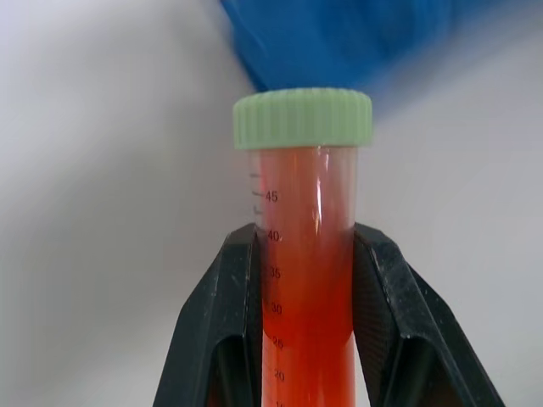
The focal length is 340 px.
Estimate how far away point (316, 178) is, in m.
0.077
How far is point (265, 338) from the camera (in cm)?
8.9
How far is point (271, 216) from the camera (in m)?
0.081
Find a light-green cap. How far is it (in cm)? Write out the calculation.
Pixel: (304, 118)
Opposite edges: (302, 88), (303, 147)
Size in the image = √((303 - 302)² + (147 - 88)²) = 59 px
True size ≈ 1.3 cm
Depth = focal length × true size / size in the image = 340 × 1.3 / 59 = 7.5 cm
